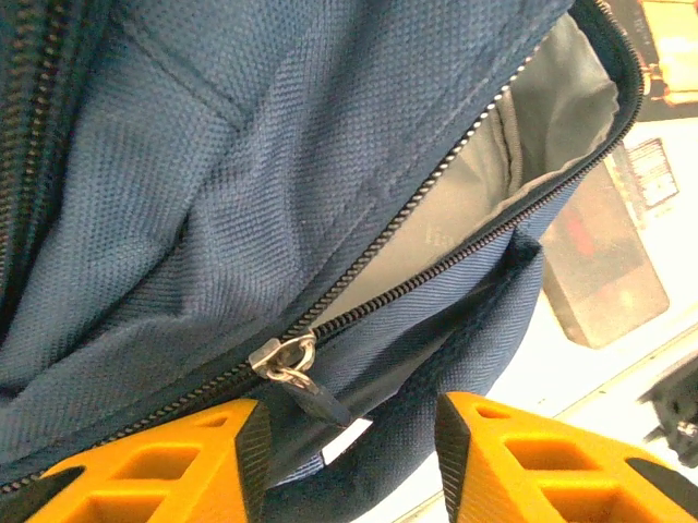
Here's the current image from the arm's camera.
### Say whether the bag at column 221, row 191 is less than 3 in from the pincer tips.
yep

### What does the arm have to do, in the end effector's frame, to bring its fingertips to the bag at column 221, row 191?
left: 0.9 in, up: 1.9 in and forward: 0.3 in

